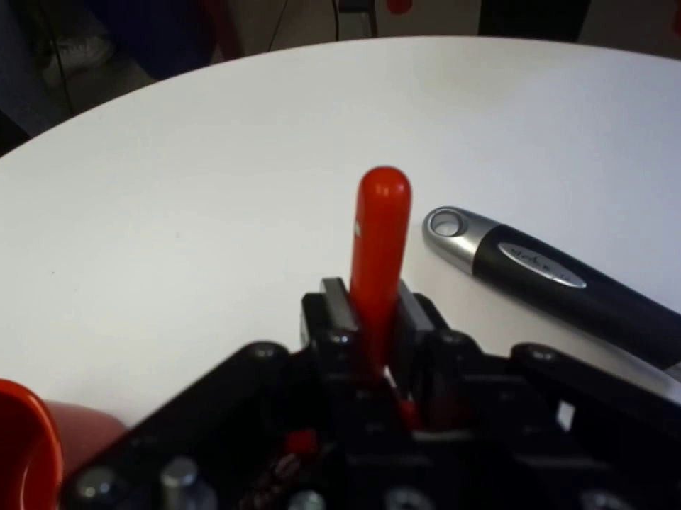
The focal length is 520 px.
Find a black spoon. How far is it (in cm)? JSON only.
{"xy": [577, 296], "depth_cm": 22.5}
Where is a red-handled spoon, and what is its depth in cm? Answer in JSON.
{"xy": [381, 219], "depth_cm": 13.8}
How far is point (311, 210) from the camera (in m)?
0.306
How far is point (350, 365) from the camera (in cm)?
11.6
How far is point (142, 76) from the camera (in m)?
1.479
